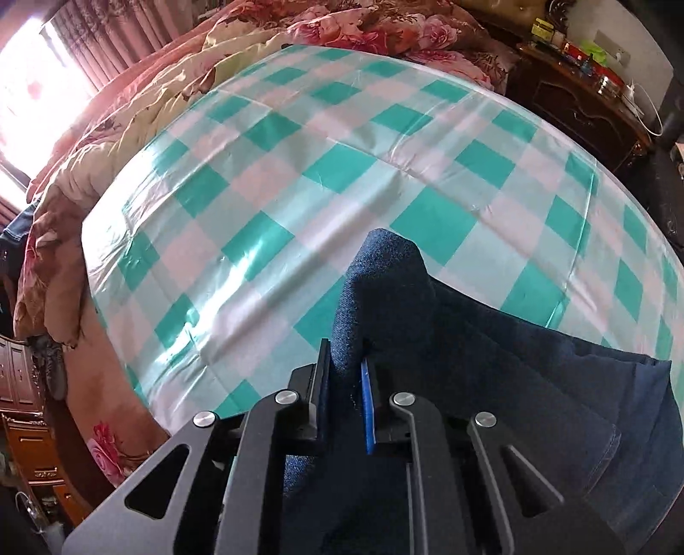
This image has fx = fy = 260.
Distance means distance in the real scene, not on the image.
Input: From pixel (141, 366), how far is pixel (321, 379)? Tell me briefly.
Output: Roughly 9.0 inches.
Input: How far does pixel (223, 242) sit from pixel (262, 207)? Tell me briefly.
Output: Looks like 2.0 inches.
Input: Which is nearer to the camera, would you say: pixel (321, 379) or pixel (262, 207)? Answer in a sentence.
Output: Pretty sure it's pixel (321, 379).
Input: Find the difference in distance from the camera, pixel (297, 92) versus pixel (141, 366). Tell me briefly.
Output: About 4.2 inches further away.
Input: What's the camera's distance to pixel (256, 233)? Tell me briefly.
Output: 8.9 inches from the camera.
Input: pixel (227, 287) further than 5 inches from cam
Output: yes
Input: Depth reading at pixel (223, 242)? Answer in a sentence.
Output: That's 9.0 inches.
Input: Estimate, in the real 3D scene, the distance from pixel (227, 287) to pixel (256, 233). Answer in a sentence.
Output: It comes to 2.2 inches.
